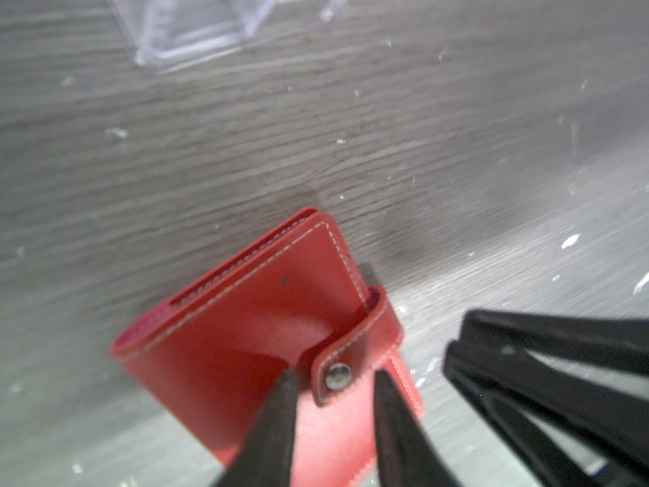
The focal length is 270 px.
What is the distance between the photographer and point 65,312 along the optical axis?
8.4cm

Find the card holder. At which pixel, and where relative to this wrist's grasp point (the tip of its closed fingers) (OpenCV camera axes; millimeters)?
(249, 329), offset (-25, -22, -7)

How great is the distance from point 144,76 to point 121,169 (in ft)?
0.084

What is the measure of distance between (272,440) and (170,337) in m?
0.039

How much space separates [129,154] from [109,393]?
7.4cm

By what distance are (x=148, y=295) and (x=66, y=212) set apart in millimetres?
31

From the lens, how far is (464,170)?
0.404ft

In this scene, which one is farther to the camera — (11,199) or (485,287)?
(485,287)

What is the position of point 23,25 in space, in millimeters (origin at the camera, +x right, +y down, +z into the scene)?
(-75, -51, 67)

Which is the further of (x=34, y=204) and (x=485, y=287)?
(x=485, y=287)

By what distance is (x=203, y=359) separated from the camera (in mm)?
85

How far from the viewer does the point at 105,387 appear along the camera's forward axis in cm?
9.3

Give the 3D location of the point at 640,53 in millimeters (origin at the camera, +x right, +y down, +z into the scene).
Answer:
(180, -101, 147)

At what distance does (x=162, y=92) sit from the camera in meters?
0.079

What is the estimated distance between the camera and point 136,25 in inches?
2.92

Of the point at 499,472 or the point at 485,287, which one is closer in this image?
the point at 485,287

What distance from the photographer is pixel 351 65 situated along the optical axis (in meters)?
0.096

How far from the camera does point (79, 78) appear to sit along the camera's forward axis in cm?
7.3
